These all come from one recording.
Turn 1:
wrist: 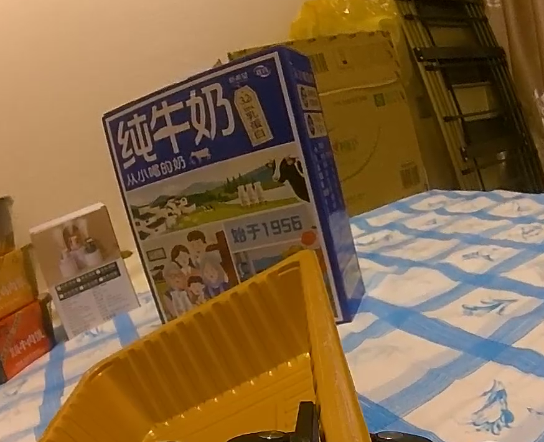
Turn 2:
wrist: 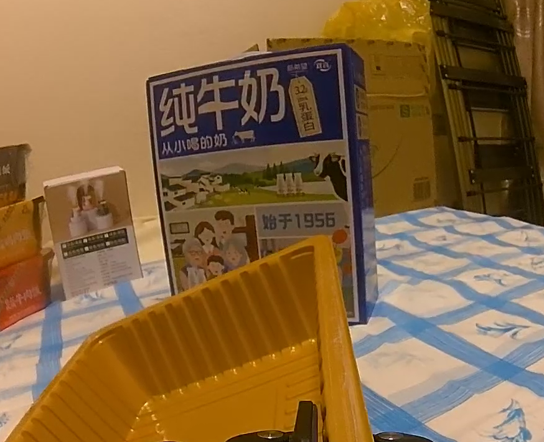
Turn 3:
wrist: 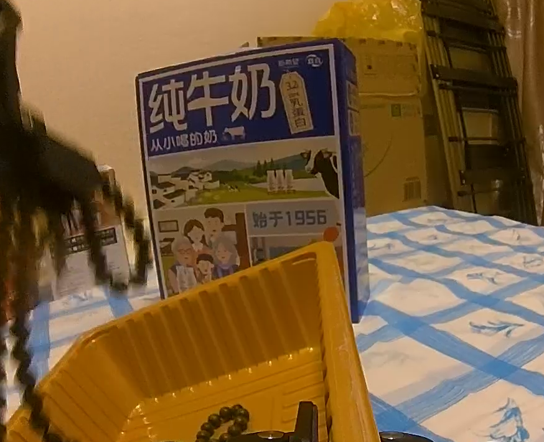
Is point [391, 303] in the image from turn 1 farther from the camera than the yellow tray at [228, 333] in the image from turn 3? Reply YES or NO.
YES
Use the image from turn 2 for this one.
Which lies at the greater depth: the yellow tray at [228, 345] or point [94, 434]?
The yellow tray at [228, 345]
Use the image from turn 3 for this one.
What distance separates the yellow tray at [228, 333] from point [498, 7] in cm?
About 191 centimeters
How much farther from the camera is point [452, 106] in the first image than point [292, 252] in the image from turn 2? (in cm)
117 centimeters
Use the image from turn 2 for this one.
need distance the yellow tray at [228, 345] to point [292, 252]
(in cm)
About 8 centimeters
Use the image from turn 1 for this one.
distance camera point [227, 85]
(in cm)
About 44 centimeters
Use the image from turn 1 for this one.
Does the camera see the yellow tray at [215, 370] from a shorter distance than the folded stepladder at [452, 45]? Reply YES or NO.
YES
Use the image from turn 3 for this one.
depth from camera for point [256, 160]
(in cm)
About 45 centimeters
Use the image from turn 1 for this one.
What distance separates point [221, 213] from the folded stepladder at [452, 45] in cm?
About 146 centimeters
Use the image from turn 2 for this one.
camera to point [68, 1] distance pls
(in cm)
About 114 centimeters
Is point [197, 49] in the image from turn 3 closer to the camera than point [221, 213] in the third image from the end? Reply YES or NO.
NO
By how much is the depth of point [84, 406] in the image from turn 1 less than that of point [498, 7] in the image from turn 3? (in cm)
138 centimeters
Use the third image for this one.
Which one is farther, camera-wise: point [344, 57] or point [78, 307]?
Point [78, 307]
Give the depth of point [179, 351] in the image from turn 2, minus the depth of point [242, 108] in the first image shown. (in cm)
-10 centimeters
